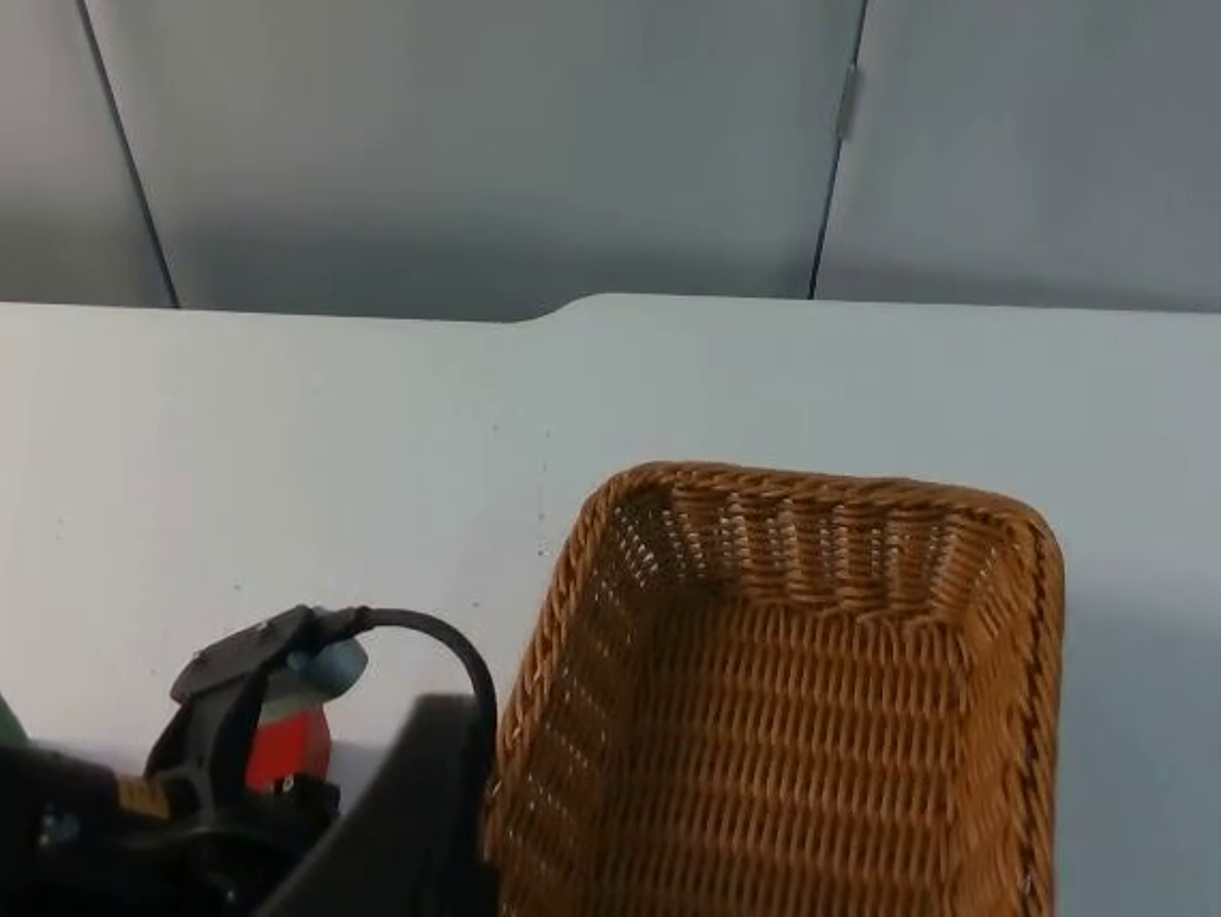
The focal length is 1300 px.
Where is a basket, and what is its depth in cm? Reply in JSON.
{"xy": [785, 703], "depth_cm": 54.2}
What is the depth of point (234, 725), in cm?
41.1
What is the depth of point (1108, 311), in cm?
75.3
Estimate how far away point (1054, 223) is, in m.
0.75
